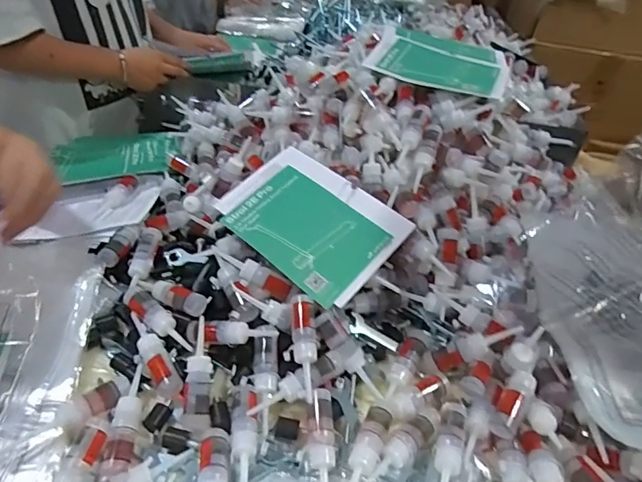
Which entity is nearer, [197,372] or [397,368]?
[197,372]

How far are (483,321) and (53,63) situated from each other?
780 millimetres

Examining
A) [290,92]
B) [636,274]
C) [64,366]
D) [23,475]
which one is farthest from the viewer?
[290,92]

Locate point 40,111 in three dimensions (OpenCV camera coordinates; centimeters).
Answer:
(-50.4, -23.3, 82.7)

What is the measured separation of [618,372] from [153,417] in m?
0.487

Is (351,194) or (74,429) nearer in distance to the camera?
(74,429)

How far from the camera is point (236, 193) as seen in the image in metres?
0.606

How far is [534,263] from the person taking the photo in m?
0.591

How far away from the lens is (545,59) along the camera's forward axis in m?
1.477

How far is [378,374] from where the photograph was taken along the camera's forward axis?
537mm

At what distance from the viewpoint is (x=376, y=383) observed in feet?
1.735

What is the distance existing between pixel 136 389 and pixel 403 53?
632mm

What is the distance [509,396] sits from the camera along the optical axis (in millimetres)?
487

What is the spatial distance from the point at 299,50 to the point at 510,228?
752 mm

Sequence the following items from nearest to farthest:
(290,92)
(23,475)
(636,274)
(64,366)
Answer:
1. (23,475)
2. (64,366)
3. (636,274)
4. (290,92)

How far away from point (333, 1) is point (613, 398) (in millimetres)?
1010

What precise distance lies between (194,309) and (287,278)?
0.367 ft

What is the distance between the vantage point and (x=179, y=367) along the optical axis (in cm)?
49.5

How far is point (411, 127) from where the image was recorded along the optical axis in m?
0.656

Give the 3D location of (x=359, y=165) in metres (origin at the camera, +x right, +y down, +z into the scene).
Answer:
(0.052, -0.103, 0.639)

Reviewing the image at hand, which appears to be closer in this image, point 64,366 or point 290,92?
point 64,366

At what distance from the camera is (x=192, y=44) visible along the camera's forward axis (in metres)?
1.024

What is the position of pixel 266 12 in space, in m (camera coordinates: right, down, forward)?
(-0.180, -0.749, 1.531)
